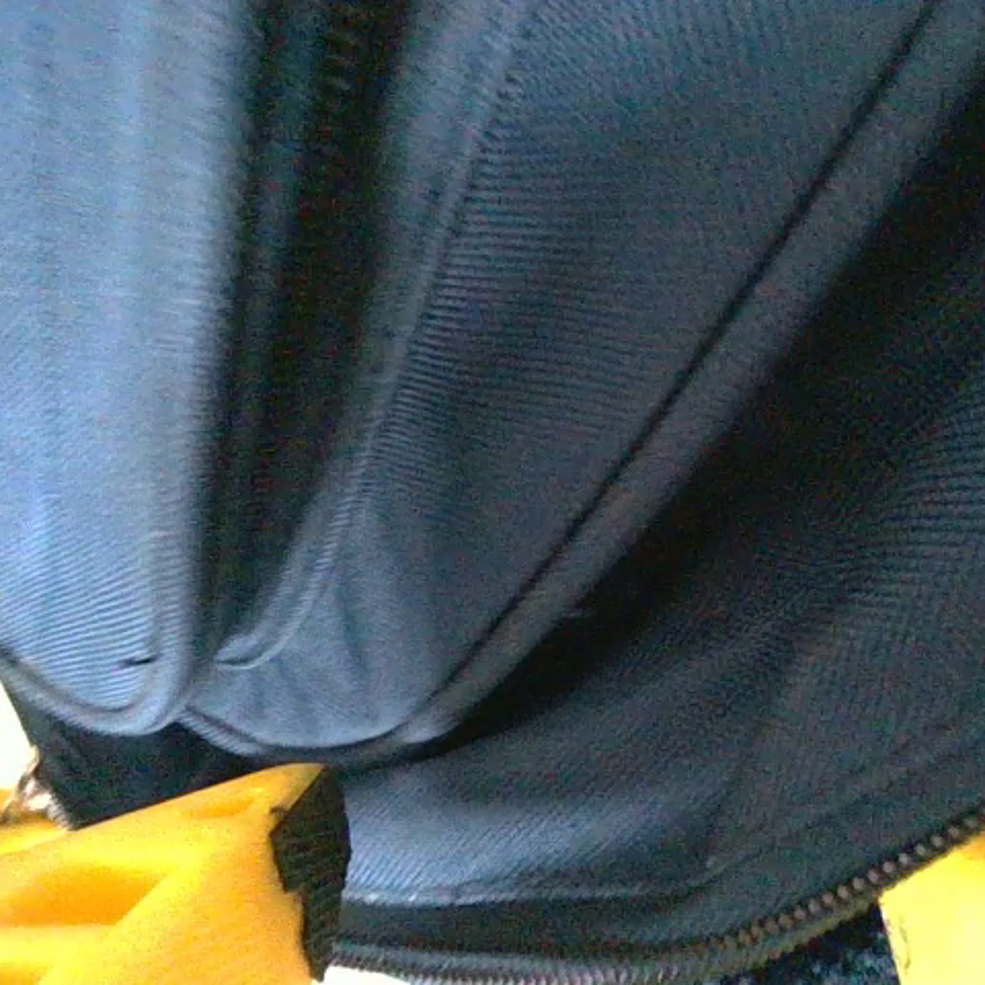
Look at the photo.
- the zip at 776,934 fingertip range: 3.0 centimetres.
